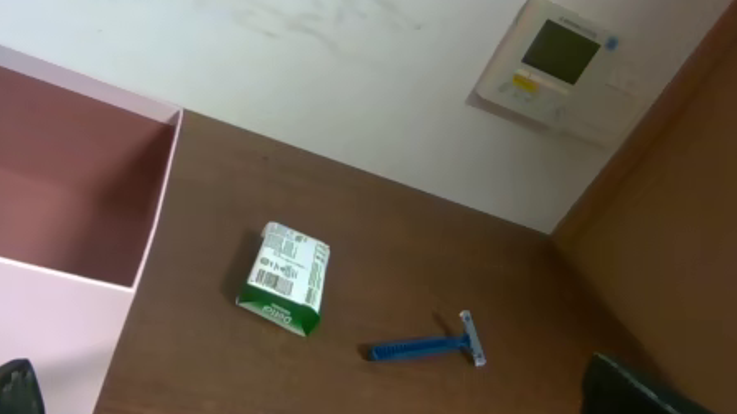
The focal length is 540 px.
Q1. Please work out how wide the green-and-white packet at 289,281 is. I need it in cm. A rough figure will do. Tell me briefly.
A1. 5 centimeters or so.

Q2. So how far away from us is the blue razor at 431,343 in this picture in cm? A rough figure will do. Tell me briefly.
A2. Approximately 41 centimeters.

